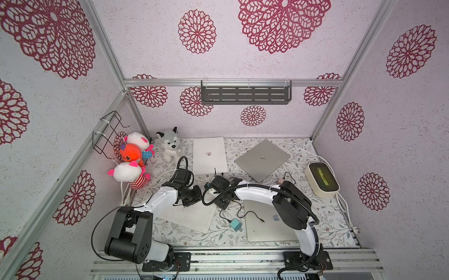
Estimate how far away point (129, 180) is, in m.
0.83
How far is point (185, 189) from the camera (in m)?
0.71
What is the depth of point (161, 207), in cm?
54.9
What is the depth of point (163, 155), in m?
1.08
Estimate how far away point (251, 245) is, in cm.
80.4
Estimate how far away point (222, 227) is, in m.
0.85
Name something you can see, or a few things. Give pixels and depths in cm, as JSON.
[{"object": "white pink plush striped", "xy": [132, 172], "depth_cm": 82.1}, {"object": "white pink plush top", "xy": [138, 138], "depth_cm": 95.2}]
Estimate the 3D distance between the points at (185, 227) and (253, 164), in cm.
53.1
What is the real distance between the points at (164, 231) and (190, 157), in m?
0.47
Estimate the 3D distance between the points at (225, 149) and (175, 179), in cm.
50.9
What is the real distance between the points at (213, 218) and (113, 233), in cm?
50.6
